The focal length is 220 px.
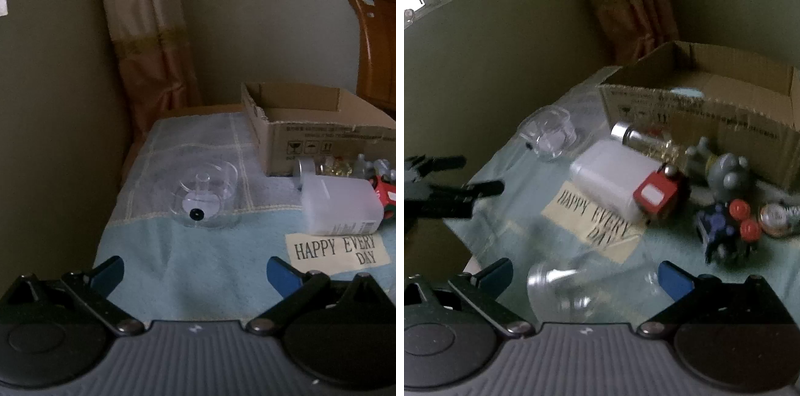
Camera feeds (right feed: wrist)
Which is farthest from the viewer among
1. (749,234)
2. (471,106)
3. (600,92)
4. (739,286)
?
(471,106)

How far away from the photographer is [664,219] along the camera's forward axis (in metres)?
0.189

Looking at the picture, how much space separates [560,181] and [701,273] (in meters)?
0.196

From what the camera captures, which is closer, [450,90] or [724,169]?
[724,169]

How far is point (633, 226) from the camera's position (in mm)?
215

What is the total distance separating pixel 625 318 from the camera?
16.3cm

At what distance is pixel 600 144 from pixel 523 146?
17.6cm

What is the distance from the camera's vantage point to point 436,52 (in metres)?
0.337

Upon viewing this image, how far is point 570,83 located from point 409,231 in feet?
2.061

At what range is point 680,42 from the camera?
1.116ft

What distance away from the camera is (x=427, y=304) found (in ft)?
0.172

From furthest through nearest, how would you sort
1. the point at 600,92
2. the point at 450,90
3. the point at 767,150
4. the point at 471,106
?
the point at 471,106 > the point at 450,90 > the point at 600,92 > the point at 767,150

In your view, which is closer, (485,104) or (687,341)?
(687,341)

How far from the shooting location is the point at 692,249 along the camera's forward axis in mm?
185

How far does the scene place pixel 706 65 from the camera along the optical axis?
0.346 m

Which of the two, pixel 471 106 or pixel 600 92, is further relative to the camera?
pixel 471 106

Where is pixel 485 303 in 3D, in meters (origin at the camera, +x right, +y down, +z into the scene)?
(-0.039, 0.035, 0.063)

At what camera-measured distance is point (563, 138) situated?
1.088 feet

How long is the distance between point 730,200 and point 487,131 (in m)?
0.573

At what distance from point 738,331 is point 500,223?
0.897 ft

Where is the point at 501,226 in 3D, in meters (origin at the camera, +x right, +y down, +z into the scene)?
(-0.125, 0.035, 0.260)

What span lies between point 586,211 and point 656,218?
0.281 ft

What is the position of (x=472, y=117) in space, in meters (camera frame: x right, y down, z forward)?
(-0.324, -0.210, 0.485)
